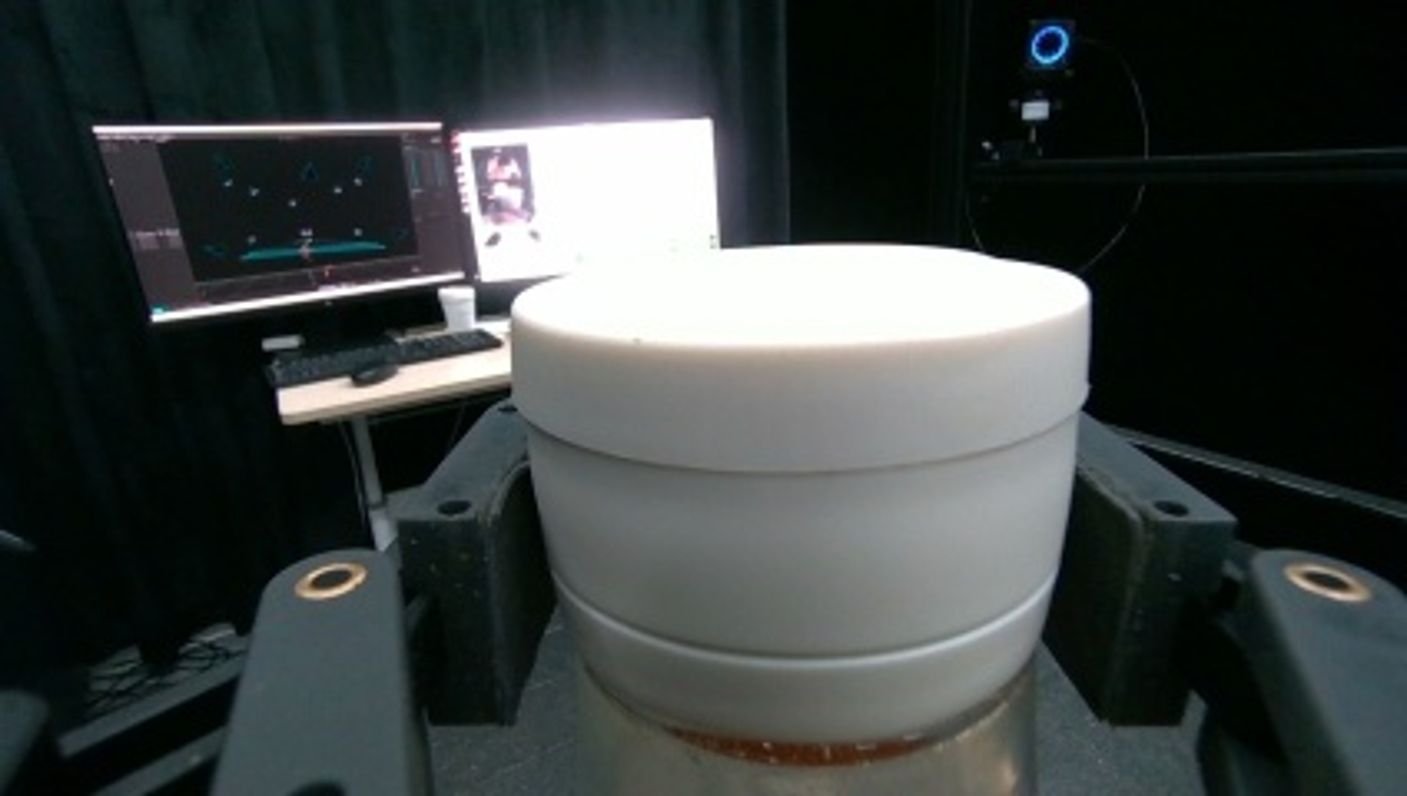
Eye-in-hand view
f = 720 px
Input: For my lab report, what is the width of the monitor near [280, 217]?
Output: 0.36 m
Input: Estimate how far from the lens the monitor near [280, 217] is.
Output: 1.44 m
